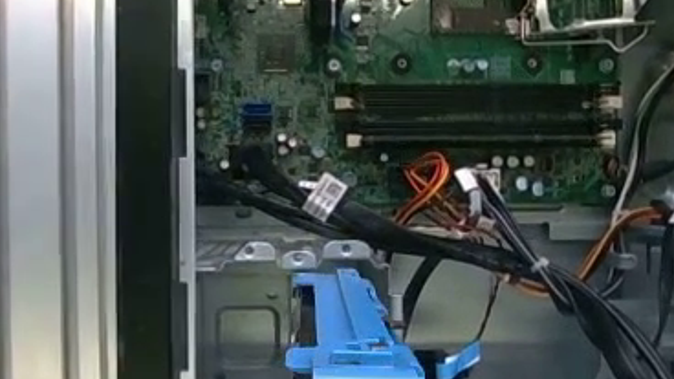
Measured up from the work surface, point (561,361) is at zero centimetres.
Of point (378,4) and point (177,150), point (177,150) is higher.
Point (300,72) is two centimetres above the work surface.
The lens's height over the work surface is forty-three centimetres.
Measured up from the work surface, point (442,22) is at two centimetres.
